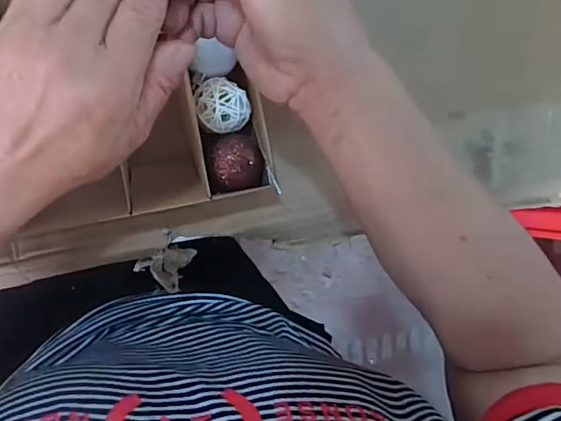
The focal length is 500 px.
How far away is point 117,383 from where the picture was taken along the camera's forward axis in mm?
271

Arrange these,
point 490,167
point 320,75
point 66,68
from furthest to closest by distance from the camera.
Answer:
point 490,167, point 320,75, point 66,68

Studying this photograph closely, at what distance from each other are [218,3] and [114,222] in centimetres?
16.8

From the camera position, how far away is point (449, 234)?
0.276 metres

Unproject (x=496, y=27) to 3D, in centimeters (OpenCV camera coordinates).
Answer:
(17.1, -14.9, 41.1)

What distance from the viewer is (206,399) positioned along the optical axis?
270 mm

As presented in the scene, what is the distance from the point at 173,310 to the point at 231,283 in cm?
19.7

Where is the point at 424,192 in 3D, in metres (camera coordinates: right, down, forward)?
(0.073, -0.011, 0.271)

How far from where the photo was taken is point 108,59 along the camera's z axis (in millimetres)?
193

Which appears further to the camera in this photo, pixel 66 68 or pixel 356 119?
pixel 356 119

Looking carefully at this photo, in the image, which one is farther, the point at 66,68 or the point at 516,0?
the point at 516,0

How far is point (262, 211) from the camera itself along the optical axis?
36.3cm

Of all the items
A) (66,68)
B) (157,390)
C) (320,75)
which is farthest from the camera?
(157,390)

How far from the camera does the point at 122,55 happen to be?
195mm

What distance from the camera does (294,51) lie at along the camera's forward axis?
22.5 cm

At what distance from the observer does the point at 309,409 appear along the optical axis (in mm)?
269

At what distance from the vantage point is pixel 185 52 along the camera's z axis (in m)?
0.220

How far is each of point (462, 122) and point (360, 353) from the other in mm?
851

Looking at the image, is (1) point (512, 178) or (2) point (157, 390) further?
(1) point (512, 178)

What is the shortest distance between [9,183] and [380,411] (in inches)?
8.74

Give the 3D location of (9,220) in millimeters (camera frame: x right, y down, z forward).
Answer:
(-128, 5, 222)

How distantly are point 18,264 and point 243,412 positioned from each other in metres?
0.178

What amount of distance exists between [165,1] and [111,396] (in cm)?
19.8
